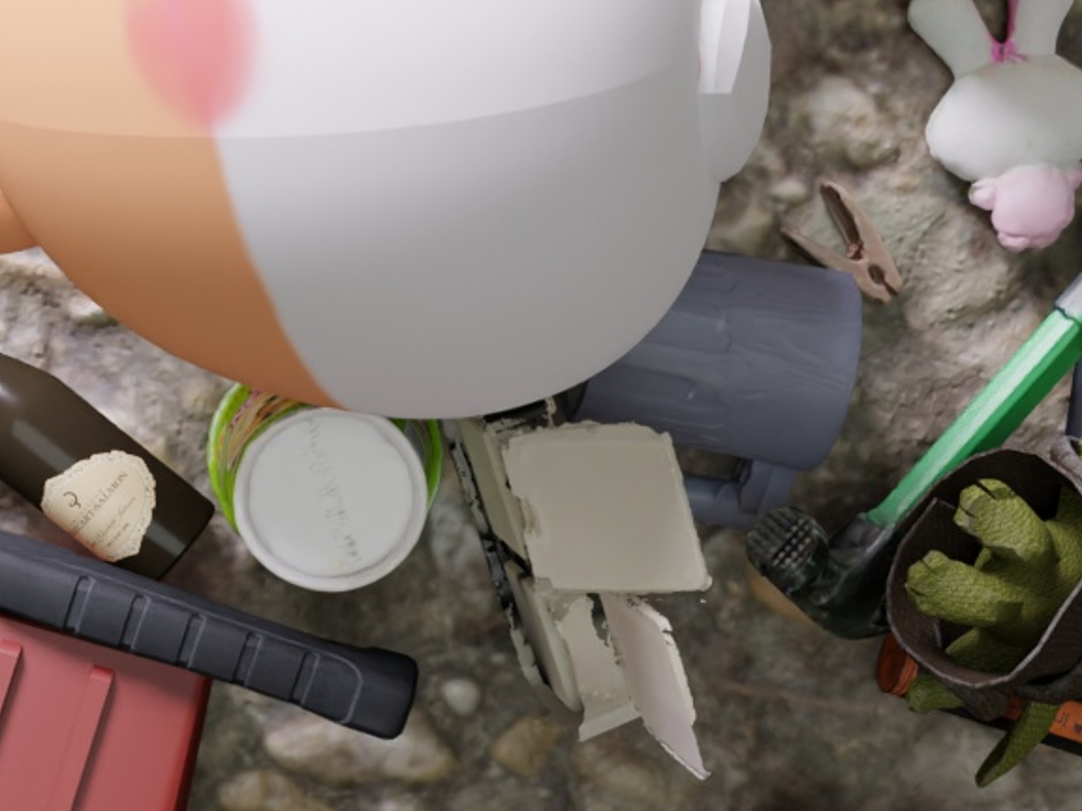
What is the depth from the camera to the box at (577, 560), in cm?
66.1
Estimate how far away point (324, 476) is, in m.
0.625
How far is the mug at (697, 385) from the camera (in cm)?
71.3
